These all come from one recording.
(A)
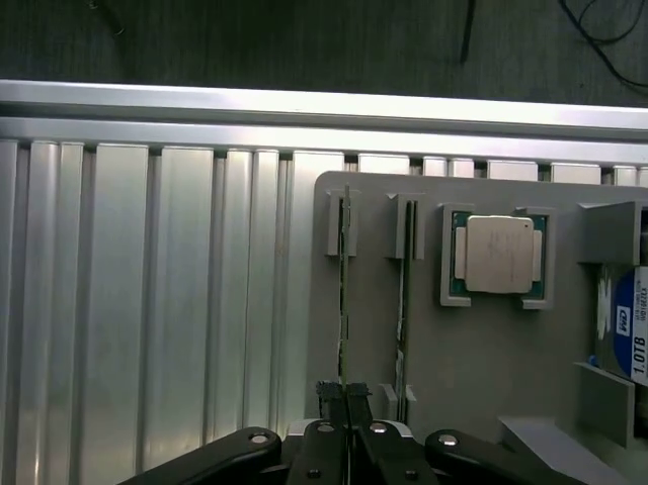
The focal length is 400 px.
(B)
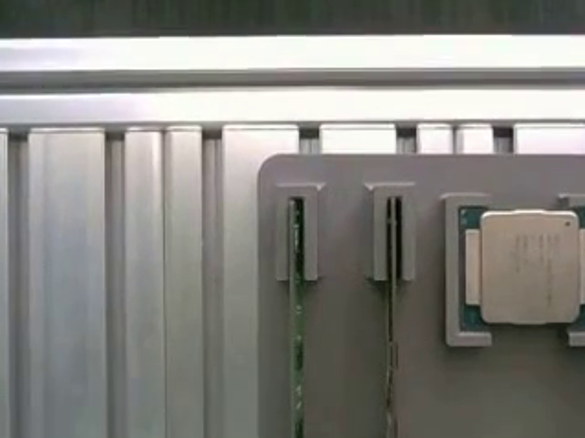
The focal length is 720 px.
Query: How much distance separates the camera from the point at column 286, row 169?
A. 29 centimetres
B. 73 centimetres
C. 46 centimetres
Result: A
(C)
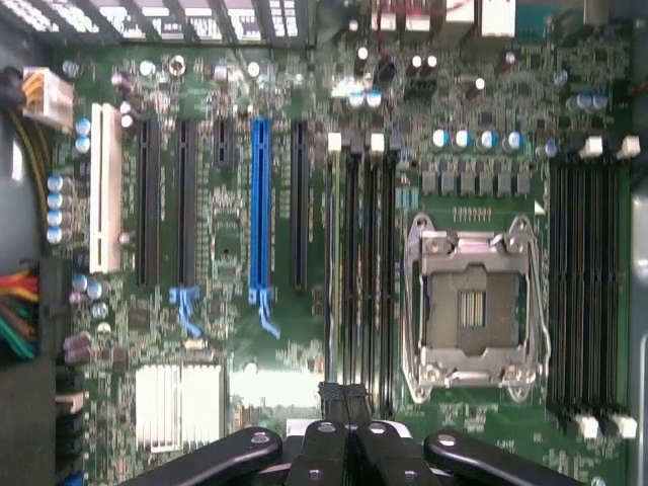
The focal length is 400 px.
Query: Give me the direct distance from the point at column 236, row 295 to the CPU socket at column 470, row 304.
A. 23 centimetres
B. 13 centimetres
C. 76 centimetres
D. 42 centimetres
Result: B
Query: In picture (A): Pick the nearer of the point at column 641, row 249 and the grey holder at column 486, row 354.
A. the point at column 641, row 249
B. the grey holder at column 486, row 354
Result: A
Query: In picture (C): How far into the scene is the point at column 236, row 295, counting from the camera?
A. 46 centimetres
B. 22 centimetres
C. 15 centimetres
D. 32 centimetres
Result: B
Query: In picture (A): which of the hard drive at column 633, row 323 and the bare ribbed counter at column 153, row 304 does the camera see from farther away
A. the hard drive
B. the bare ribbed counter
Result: B
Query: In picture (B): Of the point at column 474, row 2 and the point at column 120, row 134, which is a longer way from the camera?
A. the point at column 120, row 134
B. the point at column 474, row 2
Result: B
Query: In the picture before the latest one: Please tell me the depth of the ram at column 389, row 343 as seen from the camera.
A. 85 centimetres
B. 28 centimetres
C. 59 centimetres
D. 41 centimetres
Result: B
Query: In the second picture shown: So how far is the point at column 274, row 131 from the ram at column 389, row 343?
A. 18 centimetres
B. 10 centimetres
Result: B
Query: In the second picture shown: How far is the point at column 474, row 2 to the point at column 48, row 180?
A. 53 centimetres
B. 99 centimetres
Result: B
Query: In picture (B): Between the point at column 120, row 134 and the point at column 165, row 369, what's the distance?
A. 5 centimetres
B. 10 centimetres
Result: B
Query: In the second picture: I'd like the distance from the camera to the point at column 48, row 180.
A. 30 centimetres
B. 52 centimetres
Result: A
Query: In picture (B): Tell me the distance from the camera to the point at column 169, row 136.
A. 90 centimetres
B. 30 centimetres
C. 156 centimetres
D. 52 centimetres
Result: B
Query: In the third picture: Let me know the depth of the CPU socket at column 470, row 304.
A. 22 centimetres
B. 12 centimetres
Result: A
